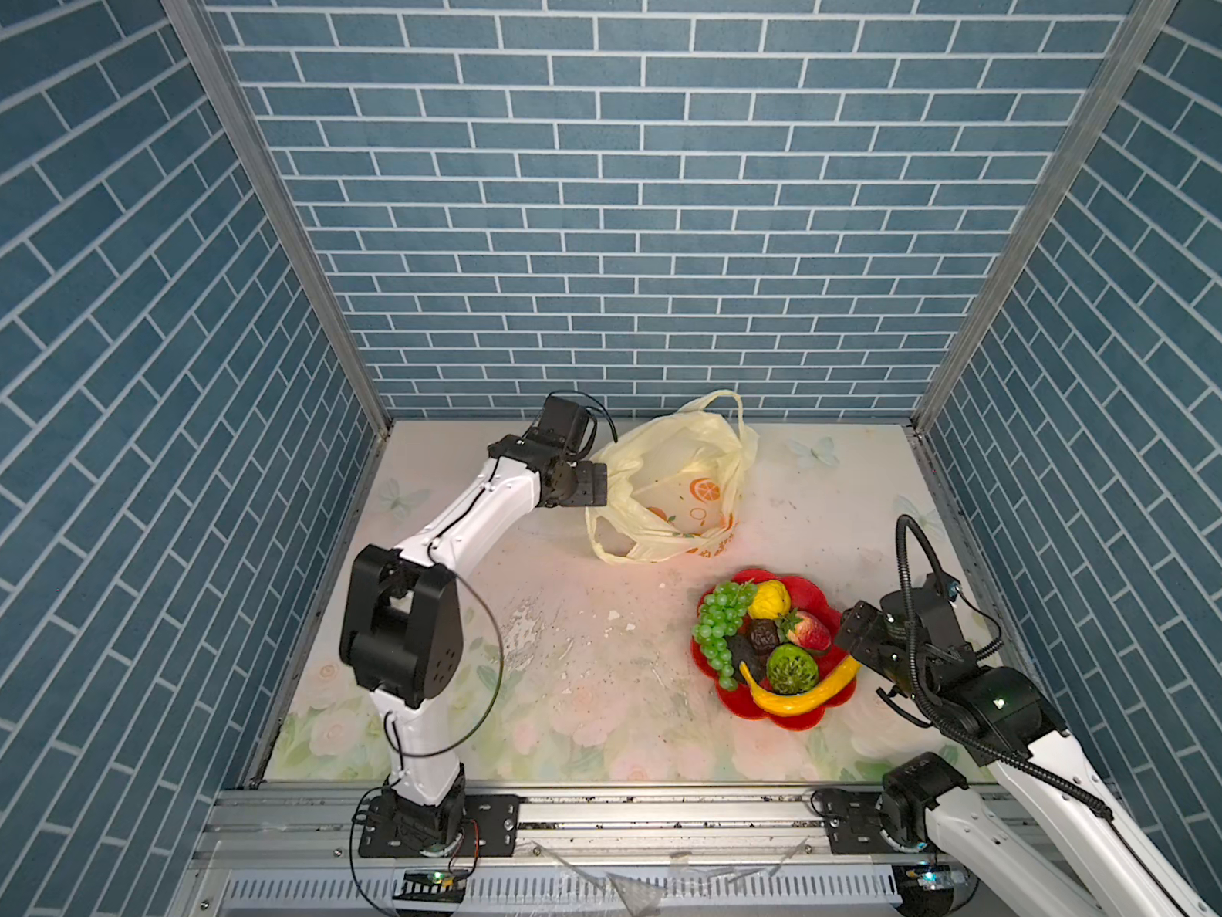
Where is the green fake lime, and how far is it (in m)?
(792, 668), 0.821 m
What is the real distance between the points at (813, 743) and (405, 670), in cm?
60.8
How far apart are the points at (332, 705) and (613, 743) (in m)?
0.43
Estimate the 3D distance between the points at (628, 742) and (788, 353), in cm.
77.0
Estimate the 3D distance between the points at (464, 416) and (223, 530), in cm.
55.2
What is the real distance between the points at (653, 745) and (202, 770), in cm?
60.5
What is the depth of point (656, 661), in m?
0.90
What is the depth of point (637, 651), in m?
0.91
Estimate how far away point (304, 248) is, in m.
0.94
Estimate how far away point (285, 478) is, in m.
0.92
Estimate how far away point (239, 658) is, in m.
0.81
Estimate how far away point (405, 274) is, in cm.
100.4
